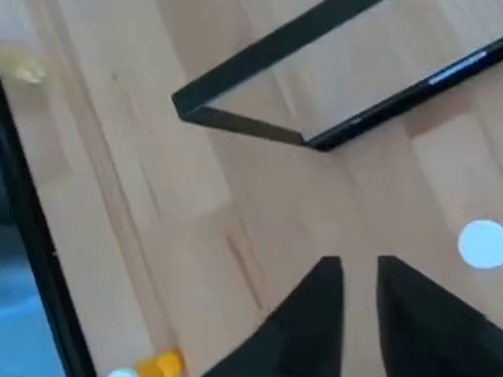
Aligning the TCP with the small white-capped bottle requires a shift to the right.
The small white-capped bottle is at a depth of 0.320 meters.
